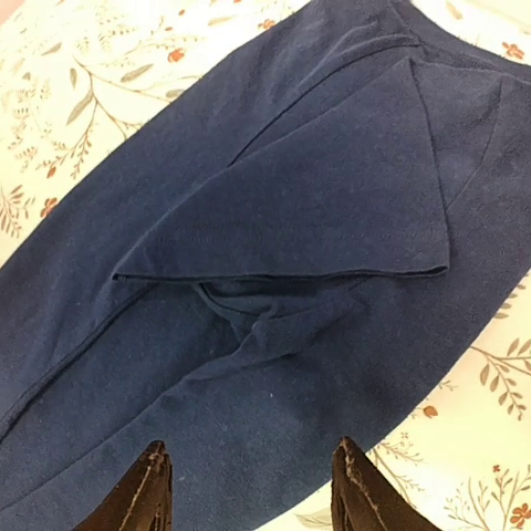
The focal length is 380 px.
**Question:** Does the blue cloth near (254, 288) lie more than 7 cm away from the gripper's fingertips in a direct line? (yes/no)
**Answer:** yes

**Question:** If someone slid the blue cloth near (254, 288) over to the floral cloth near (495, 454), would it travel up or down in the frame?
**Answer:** down

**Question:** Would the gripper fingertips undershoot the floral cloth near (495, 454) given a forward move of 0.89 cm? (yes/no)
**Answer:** yes

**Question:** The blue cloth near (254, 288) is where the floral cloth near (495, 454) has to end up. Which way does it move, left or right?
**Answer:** left

